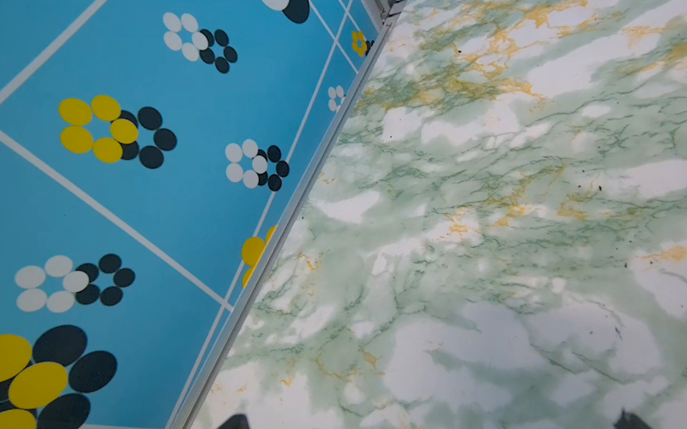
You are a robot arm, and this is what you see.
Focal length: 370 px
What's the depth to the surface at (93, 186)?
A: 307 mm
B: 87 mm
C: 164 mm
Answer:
A
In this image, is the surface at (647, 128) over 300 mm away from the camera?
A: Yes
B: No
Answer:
B
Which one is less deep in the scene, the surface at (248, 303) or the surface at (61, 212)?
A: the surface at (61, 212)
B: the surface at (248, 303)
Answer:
A
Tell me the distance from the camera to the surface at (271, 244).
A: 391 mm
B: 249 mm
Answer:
A
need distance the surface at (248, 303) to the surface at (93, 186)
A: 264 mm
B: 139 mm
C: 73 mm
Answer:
B
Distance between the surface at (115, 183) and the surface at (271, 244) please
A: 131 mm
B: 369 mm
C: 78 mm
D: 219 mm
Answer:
A
